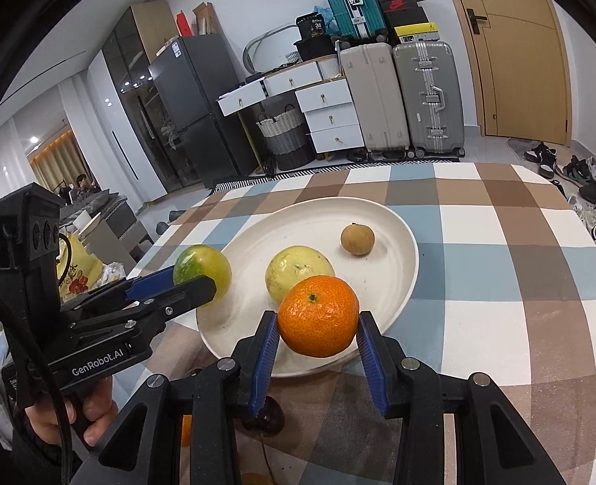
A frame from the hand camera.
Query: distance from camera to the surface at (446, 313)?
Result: ~14.3 cm
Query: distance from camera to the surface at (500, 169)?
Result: ~24.4 cm
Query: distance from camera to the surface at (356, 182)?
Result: ~33.3 cm
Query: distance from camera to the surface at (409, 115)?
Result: ~117.4 cm
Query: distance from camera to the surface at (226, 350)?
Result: ~16.6 cm
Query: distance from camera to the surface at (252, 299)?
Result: ~22.1 cm
